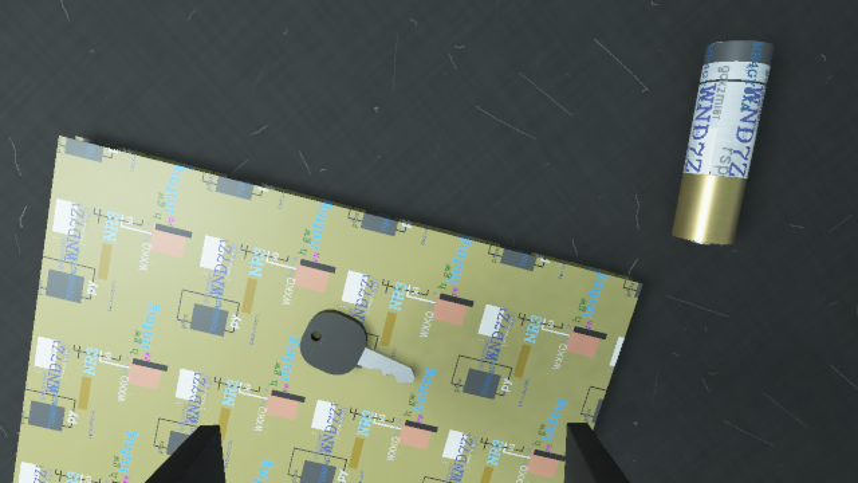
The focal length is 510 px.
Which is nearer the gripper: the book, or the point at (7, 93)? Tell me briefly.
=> That would be the book.
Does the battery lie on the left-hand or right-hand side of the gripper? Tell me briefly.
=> Right, that's it.
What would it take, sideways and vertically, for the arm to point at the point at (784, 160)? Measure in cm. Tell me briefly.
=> 14.7cm to the right and 6.7cm up should do it.
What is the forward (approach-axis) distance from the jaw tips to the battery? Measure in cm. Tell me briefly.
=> It's 7.3cm.
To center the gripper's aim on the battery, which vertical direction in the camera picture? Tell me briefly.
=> Up in the wrist-cam view.
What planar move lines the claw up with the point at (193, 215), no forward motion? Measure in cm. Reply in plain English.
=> 7.9cm to the left and 4.7cm up in the end effector's frame.
